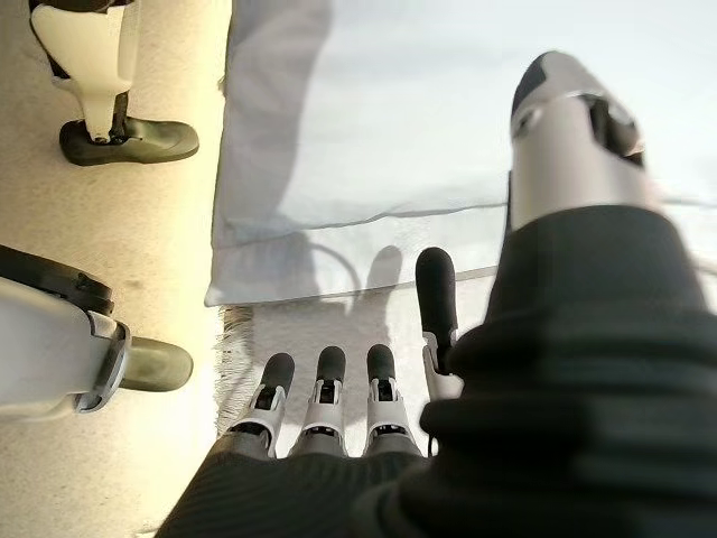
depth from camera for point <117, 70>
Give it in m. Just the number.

0.419

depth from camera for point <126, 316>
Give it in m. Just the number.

0.482

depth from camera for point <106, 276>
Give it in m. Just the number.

0.488

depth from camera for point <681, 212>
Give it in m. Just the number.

0.194

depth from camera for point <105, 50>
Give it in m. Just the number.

0.388

